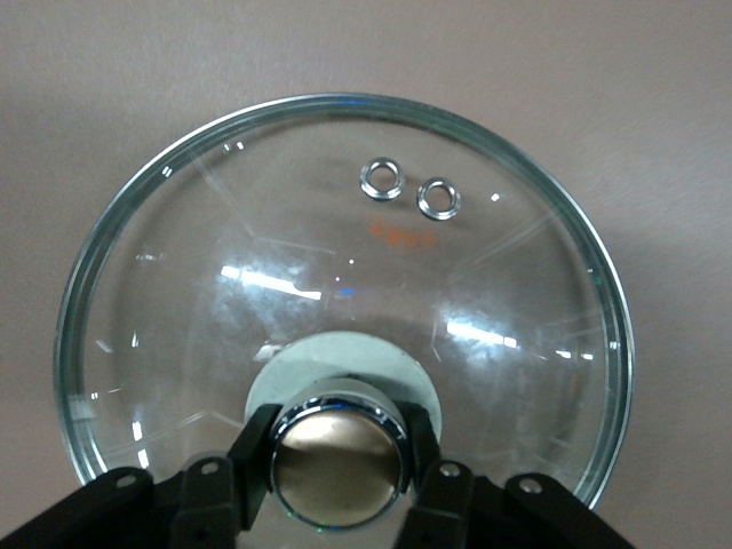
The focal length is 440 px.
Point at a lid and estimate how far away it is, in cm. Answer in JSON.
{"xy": [305, 220], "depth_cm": 18.6}
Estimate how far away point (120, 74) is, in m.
0.182
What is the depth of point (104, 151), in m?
0.189
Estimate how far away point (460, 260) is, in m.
0.190
